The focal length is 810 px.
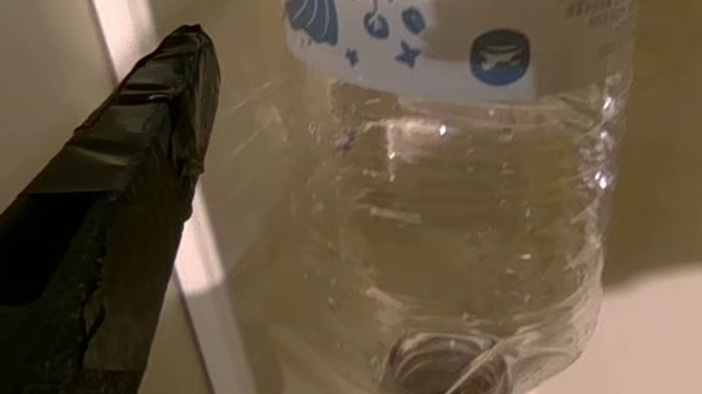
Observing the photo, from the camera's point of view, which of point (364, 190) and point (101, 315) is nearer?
point (101, 315)

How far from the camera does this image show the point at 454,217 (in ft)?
0.48

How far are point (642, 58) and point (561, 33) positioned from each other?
2.00 inches

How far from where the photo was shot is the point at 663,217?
18.4 cm

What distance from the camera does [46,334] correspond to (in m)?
0.08

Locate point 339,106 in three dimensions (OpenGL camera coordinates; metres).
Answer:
(-0.002, 0.016, -0.141)

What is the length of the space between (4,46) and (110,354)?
0.07m

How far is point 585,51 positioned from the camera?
0.13 metres

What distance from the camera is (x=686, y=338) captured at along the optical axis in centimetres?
20.2

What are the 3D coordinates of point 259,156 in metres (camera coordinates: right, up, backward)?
(-0.020, 0.009, -0.184)

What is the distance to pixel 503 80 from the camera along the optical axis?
0.13 m

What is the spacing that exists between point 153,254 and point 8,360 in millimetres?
29

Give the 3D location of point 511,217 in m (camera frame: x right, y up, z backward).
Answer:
(0.029, -0.004, -0.146)

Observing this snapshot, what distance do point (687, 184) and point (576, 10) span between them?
74mm

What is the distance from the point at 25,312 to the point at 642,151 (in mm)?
138

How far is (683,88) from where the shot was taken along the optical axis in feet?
0.54

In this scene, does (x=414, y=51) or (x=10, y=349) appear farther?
(x=414, y=51)

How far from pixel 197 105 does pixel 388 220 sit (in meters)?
0.05

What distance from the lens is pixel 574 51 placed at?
0.13 meters

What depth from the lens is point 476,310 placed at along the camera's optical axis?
0.16 meters
